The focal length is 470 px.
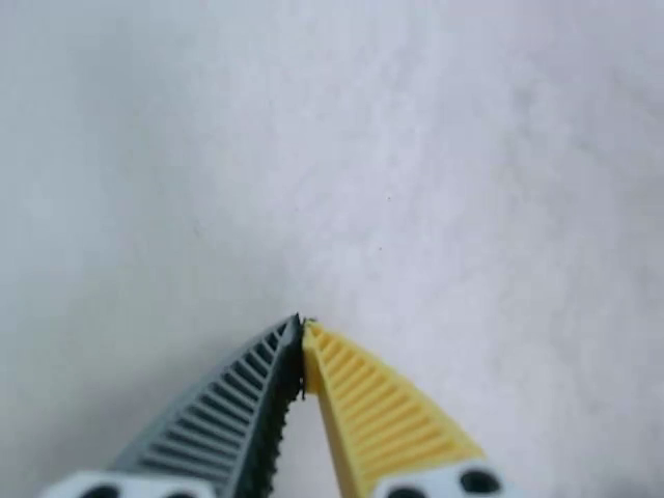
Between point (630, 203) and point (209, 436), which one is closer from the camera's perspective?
point (209, 436)

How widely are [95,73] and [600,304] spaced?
7.64 inches

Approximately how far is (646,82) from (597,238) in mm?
64

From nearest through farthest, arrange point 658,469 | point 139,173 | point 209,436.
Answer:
point 209,436
point 658,469
point 139,173

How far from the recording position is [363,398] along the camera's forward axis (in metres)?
0.10

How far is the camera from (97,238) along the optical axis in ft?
0.52

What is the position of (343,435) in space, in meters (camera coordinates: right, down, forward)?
(0.002, 0.035, 0.089)

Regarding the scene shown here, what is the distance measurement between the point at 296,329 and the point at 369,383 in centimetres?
2.8

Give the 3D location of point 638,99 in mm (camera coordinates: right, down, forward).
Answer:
(109, -54, 167)

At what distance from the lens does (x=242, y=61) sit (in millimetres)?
175

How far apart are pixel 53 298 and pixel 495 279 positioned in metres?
0.14

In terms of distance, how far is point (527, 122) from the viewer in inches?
6.52

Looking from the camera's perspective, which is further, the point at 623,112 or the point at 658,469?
the point at 623,112

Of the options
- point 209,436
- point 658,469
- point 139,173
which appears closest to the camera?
point 209,436

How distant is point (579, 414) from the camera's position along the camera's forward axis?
14.1cm

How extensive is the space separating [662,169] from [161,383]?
18.0 centimetres

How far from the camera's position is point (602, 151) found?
0.532 feet

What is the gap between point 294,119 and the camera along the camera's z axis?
6.64 inches

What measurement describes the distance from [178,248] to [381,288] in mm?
69

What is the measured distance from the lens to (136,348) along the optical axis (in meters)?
0.15

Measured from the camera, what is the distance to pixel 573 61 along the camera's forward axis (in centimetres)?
17.1

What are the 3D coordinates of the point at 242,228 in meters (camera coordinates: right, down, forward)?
(-0.031, -0.008, 0.159)

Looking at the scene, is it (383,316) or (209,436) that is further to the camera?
(383,316)
